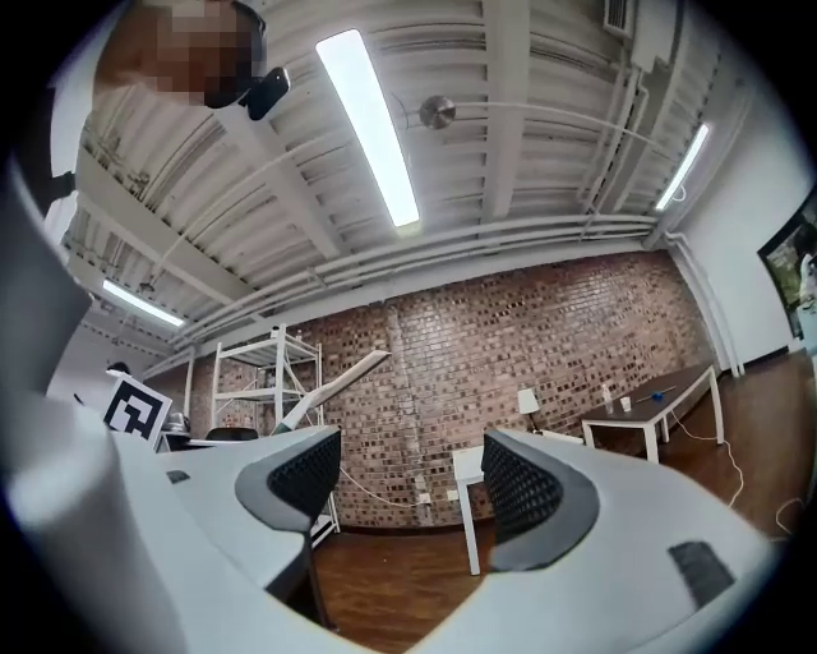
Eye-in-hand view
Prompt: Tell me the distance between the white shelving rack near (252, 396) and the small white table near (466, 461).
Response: Approximately 1839 mm.

